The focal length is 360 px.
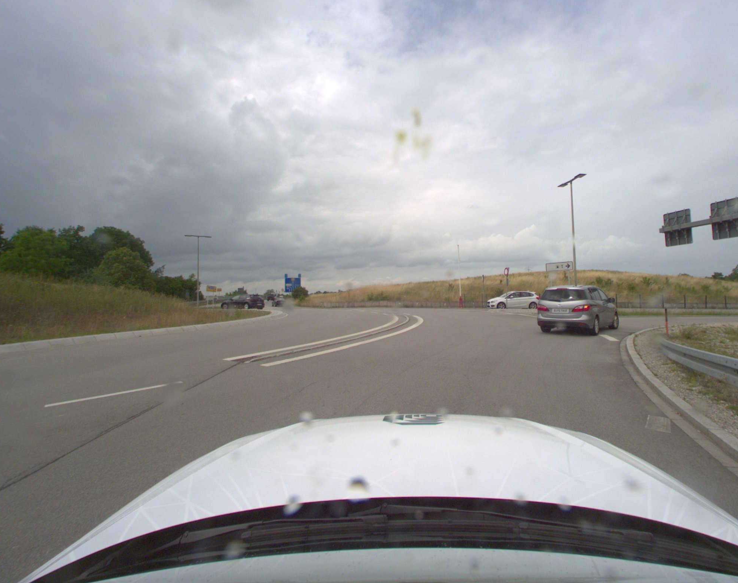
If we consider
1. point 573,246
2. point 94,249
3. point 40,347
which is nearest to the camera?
point 40,347

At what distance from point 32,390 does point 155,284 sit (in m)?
65.7

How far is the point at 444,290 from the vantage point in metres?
43.5

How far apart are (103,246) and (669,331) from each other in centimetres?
7506

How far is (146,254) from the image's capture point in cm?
6772

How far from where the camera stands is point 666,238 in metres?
30.0

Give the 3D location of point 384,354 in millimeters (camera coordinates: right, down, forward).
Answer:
(418, 1455, 8503)

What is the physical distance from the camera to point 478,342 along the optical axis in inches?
392

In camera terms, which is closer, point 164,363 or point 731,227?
point 164,363

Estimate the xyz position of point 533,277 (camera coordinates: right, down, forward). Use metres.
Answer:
(24.89, -2.03, 51.75)

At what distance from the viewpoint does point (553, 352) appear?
25.7 feet

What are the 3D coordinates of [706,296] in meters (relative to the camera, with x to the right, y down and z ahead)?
(45.47, 0.73, 43.94)

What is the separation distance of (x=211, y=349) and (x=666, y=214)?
38024 millimetres

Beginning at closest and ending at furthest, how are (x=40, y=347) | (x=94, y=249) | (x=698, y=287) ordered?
(x=40, y=347) → (x=698, y=287) → (x=94, y=249)

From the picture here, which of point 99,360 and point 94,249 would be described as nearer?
point 99,360

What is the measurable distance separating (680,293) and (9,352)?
204 feet

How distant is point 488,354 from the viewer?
25.9ft

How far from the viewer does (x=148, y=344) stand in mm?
11515

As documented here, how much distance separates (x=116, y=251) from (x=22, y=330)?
44545mm

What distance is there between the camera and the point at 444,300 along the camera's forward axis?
130 ft

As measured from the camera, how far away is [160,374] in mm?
7264

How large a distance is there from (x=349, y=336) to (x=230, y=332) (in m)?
4.89

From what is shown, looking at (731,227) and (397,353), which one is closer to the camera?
(397,353)
